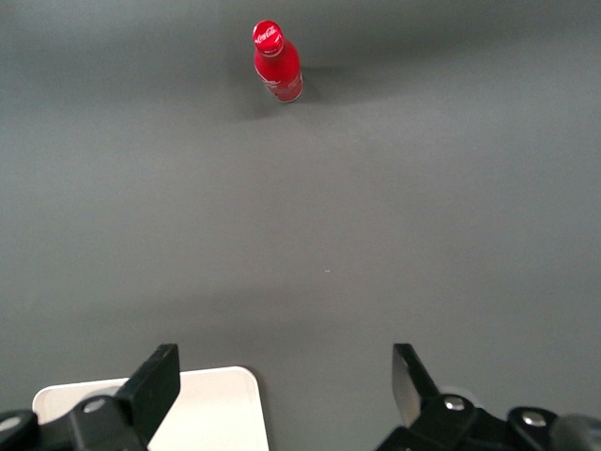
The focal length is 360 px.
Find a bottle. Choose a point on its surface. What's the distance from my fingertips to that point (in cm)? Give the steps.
Where the fingertips would meet: pixel (282, 350), depth: about 15.5 cm
Bottle: pixel (276, 55), depth: about 36.3 cm
Forward = object depth - fingertip depth = 36.3 - 15.5 = 20.8 cm
Right of the fingertips: about -1.9 cm
Down from the fingertips: about -22.5 cm
Straight-line distance = sqrt(forward^2 + right^2 + down^2) = sqrt(20.8^2 + (-1.9)^2 + (-22.5)^2) = 30.7 cm
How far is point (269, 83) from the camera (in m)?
0.416
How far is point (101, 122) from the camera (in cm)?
52.8
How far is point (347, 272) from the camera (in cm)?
54.1
